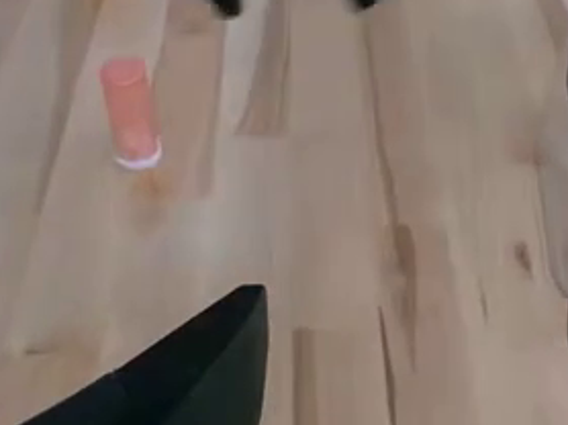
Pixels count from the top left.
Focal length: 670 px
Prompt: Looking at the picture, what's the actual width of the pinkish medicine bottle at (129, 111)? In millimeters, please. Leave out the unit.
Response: 25

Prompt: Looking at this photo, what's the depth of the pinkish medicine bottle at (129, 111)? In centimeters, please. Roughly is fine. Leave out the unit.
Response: 35

